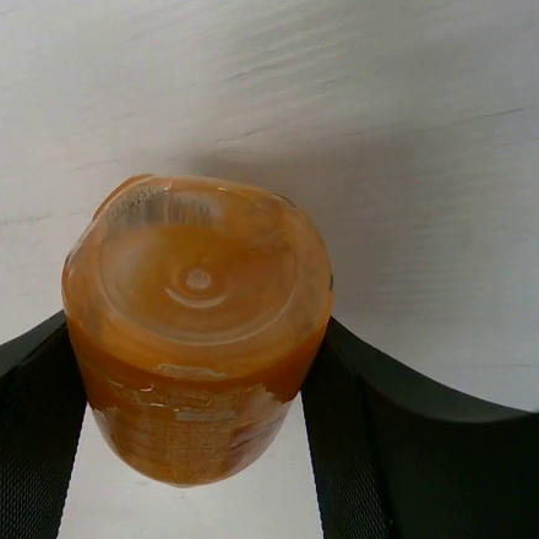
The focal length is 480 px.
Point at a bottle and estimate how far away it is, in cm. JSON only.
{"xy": [197, 278], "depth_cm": 10.5}
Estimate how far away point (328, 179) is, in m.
0.16
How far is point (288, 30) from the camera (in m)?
0.14
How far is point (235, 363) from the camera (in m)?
0.10
